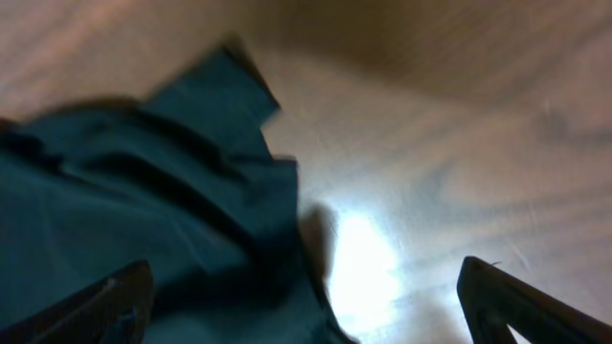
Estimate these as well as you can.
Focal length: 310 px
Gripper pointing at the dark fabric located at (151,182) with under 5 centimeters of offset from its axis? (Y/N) N
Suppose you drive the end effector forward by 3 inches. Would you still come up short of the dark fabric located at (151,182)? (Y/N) Y
